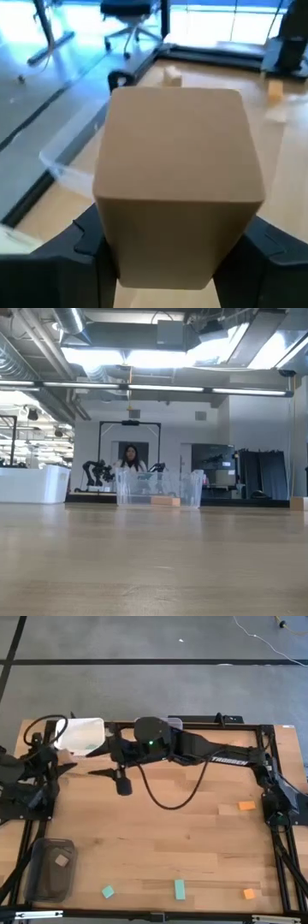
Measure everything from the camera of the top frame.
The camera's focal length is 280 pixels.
I need the width of the tan wooden block at (x=180, y=171). Use meters.
0.031 m
